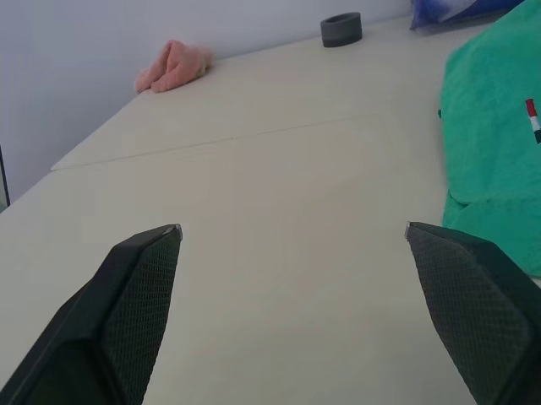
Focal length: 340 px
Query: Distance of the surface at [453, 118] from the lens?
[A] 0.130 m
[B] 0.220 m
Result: [B]
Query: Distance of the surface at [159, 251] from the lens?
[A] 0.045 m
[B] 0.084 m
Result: [B]
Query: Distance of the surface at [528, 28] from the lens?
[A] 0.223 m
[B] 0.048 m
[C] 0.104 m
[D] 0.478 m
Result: [A]
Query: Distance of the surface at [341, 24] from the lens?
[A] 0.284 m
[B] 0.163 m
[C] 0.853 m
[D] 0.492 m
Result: [D]
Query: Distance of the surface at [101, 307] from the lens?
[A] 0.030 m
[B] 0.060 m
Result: [B]
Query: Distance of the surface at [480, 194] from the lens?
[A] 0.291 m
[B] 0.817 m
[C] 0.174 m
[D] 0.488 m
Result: [C]
